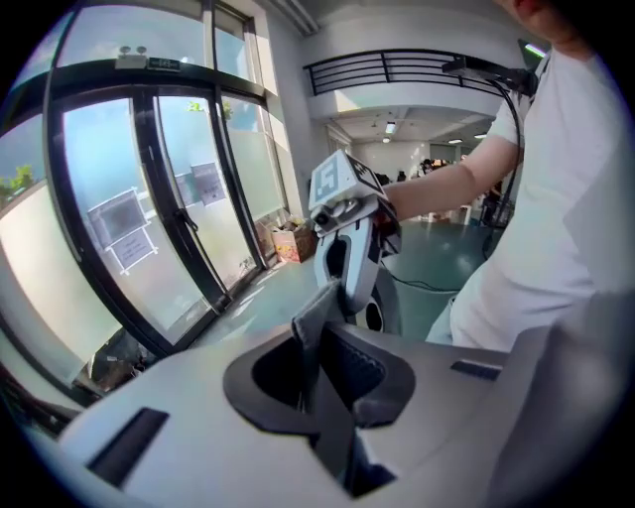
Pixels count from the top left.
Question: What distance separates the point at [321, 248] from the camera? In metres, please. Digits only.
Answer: 0.194

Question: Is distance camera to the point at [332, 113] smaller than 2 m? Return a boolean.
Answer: false

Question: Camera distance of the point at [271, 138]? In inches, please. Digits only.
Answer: 80.1

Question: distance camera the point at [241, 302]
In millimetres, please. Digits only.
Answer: 1697

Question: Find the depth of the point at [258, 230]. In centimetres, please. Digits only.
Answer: 214.6

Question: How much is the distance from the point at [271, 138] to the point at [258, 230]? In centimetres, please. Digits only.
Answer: 152.5

